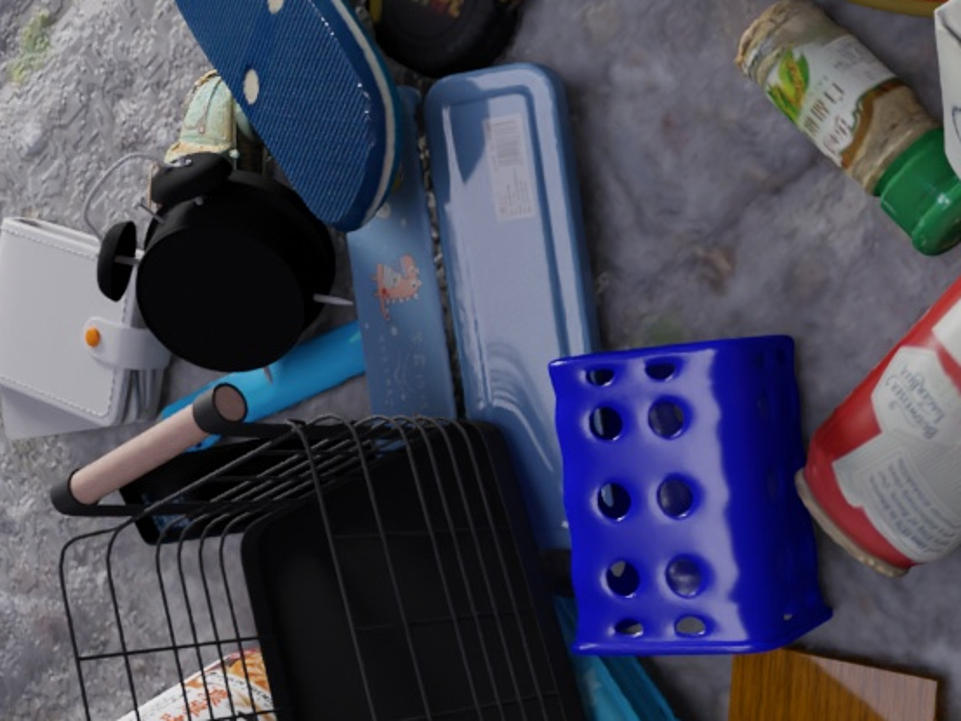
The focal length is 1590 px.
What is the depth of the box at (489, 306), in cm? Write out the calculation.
Opposite edges: (474, 71), (541, 548)
Actual size ~ 20.9 cm
Size in the image = sqrt((541 - 474)**2 + (548 - 71)**2) = 482 px
Distance = focal length * actual size / size in the image = 1590 * 20.9 / 482 = 68.9 cm
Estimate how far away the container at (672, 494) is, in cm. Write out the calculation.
Opposite edges: (676, 345), (704, 654)
Actual size ~ 12.2 cm
Size in the image = sqrt((704 - 676)**2 + (654 - 345)**2) = 310 px
Distance = focal length * actual size / size in the image = 1590 * 12.2 / 310 = 62.6 cm
